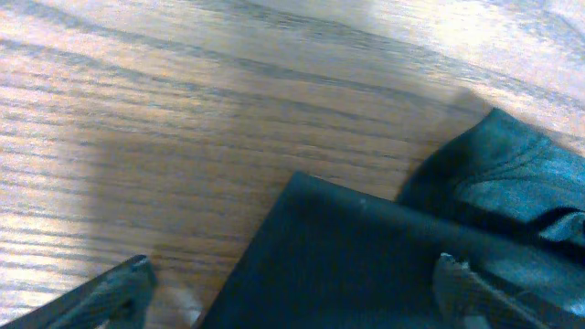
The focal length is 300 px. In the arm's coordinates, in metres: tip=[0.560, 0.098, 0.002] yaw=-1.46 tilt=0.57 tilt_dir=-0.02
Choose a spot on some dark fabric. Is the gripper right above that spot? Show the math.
Dark fabric: at (366, 266)
Going straight down, the gripper lands at: (289, 262)
Offset right in the picture ≈ 0.028 m
Offset up in the picture ≈ -0.001 m
Picture right, in the arm's axes = (cos(yaw), sin(yaw)) = (cos(-1.46), sin(-1.46)) = (0.111, -0.994)
Picture up, in the arm's axes = (-sin(yaw), cos(yaw)) = (0.994, 0.111)
Move = offset right × picture right + offset up × picture up = 0.028 × (0.111, -0.994) + (-0.001) × (0.994, 0.111) = (0.002, -0.028) m
Target = tip + move = (0.560, 0.098) + (0.002, -0.028) = (0.562, 0.070) m
Distance to move = √(0.002² + (-0.028)²) = 0.028 m
Lined up (within 0.02 m)? 0.028 ≥ 0.02, so no
